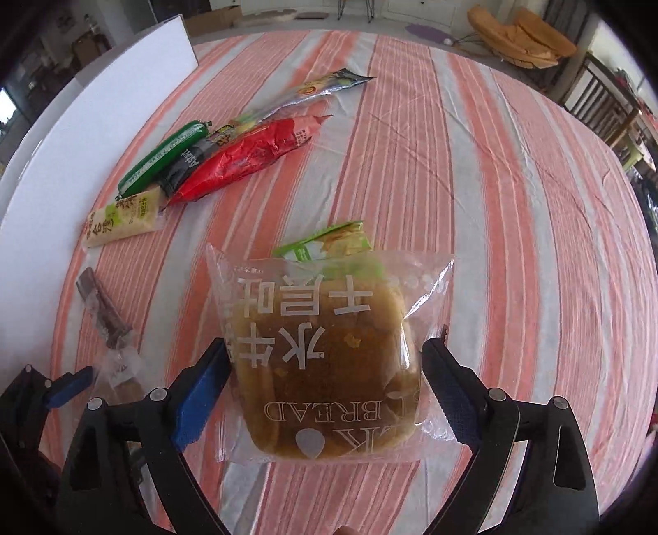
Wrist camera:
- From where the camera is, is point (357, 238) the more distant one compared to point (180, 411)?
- yep
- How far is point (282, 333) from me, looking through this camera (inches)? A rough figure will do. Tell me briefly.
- About 4 inches.
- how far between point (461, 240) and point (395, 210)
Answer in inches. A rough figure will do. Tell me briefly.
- Approximately 2 inches.
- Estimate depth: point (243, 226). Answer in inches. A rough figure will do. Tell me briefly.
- 6 inches, roughly.
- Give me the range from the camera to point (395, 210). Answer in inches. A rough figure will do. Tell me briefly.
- Estimated at 6 inches.
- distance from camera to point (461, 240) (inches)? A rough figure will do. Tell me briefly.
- 6 inches from the camera.
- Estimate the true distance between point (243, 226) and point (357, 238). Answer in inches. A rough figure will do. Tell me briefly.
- ~3 inches
